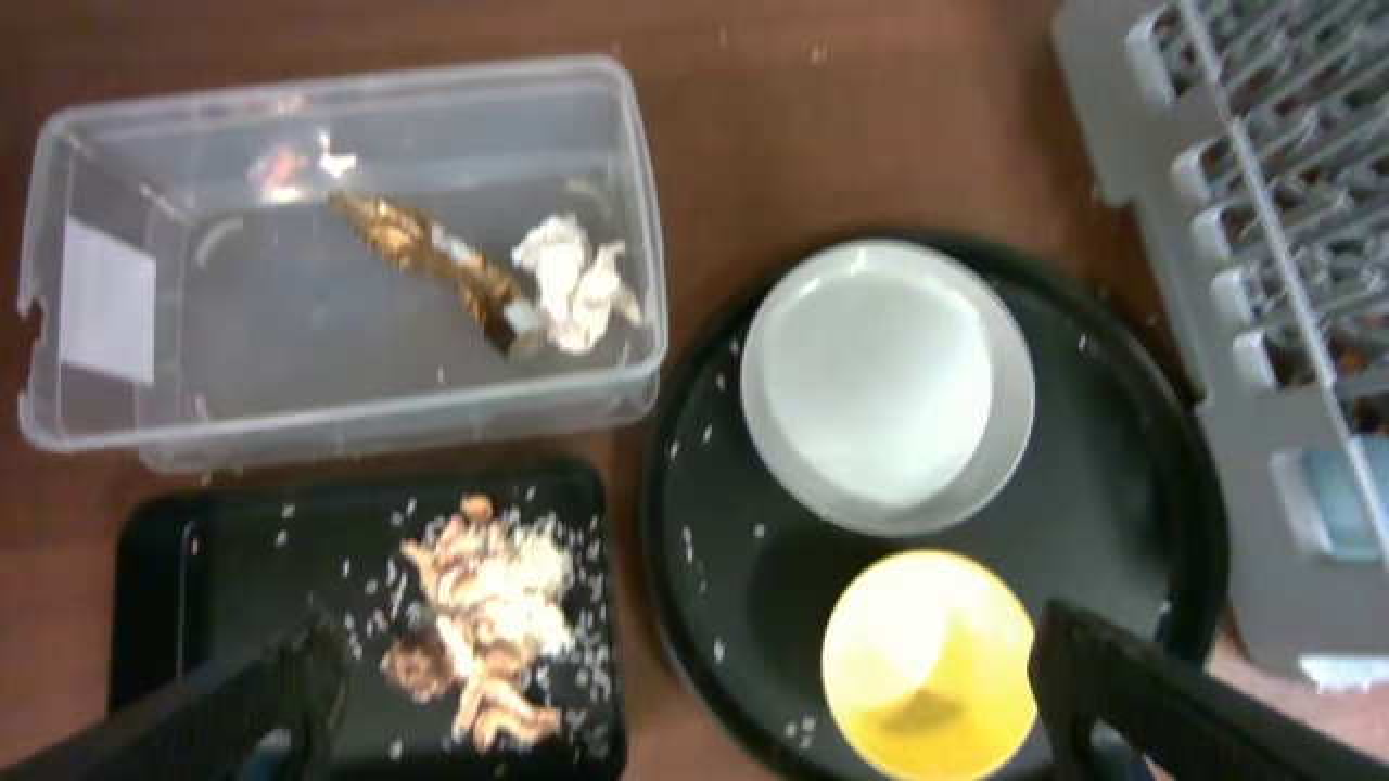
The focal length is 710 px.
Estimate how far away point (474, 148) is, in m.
0.459
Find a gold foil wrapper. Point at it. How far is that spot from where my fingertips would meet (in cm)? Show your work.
Where the fingertips would meet: pixel (688, 641), depth ≈ 9.5 cm
Gold foil wrapper: pixel (413, 241), depth ≈ 44.2 cm
Forward = object depth − fingertip depth = 44.2 − 9.5 = 34.7 cm
Right of the fingertips ≈ -17.6 cm
Down from the fingertips ≈ -12.8 cm
Straight-line distance = √(forward² + right² + down²) = √(34.7² + (-17.6)² + (-12.8)²) = 41.0 cm
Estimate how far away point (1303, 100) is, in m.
0.439
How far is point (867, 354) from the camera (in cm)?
46.4
